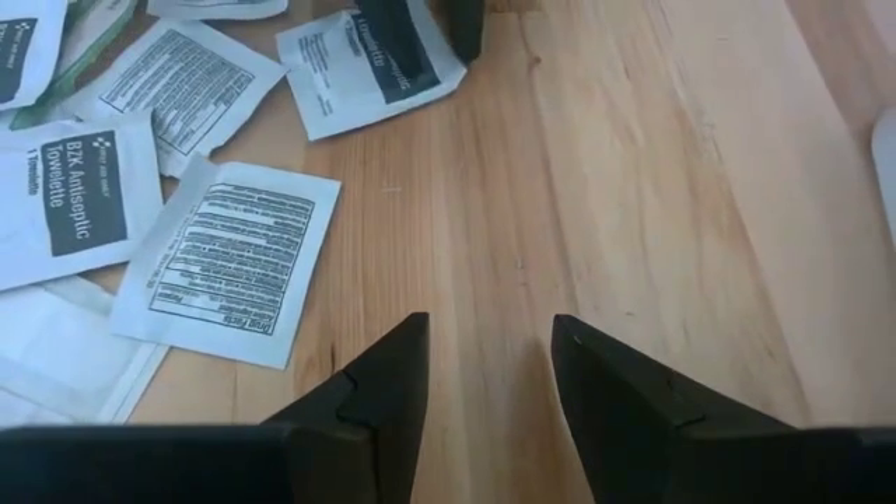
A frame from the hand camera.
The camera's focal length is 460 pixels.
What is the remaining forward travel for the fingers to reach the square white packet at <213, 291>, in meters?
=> 0.018m
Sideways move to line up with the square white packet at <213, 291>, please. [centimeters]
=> 7.8cm to the left
